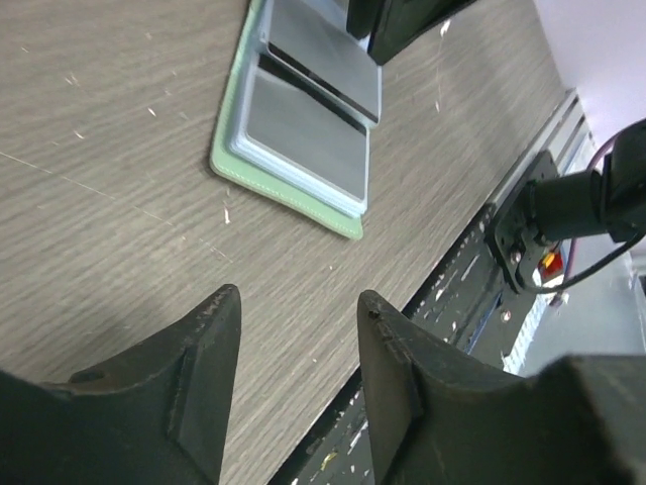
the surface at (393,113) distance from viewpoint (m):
0.321
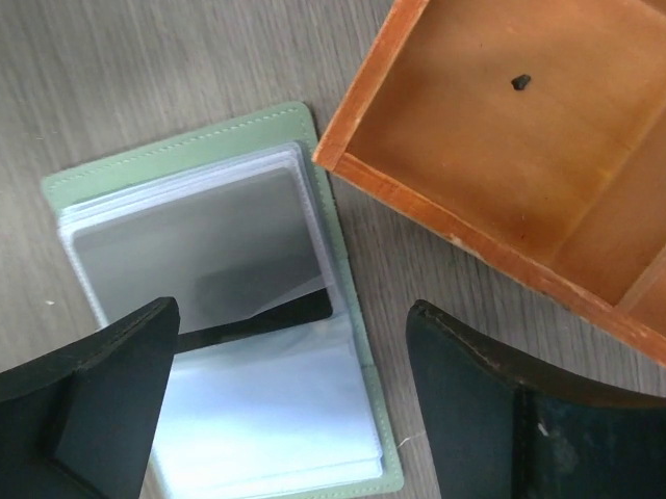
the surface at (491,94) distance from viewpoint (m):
0.151
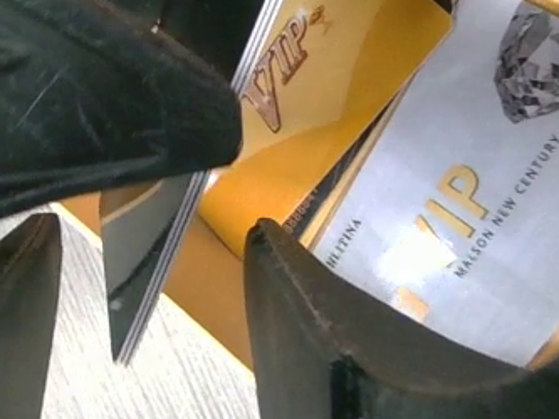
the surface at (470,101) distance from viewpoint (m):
0.164
